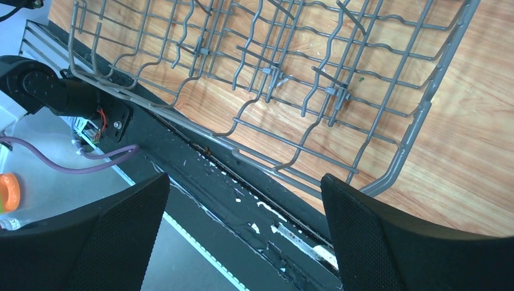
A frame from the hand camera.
<question>Moving forward 10 cm along where it's aimed, does the hand stay short of the dish rack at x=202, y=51?</question>
<answer>Yes.</answer>
<question>Is the dish rack located on the left relative to the gripper in this image?</question>
<answer>Yes.</answer>
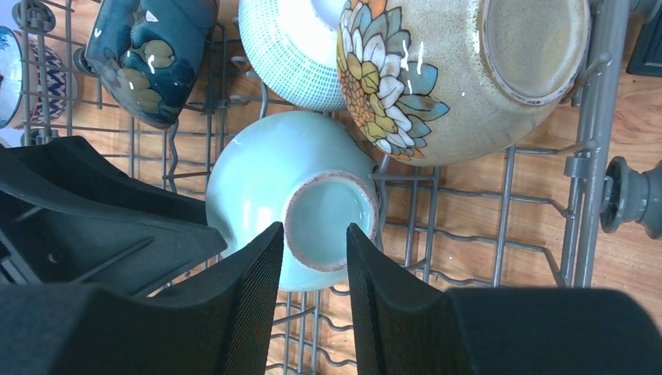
<question>Moving forward 4 cm along where it's aimed, does the hand stay short of the white bowl at x=288, y=27?</question>
<answer>Yes.</answer>
<question>Is the white bowl at x=288, y=27 located on the left relative to the gripper in this image?</question>
<answer>Yes.</answer>
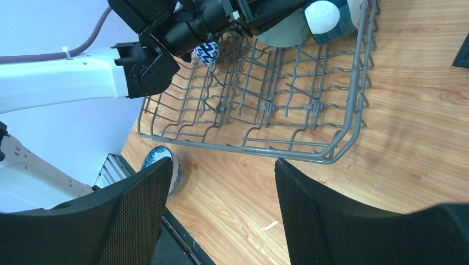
<question>Moving forward 12 cm along where it's aimed, does the hand stay short of the teal white-lined bowl at x=161, y=149?</question>
<answer>Yes.</answer>
<question>Is the teal white-lined bowl at x=161, y=149 located on the left relative to the gripper in this image?</question>
<answer>Yes.</answer>
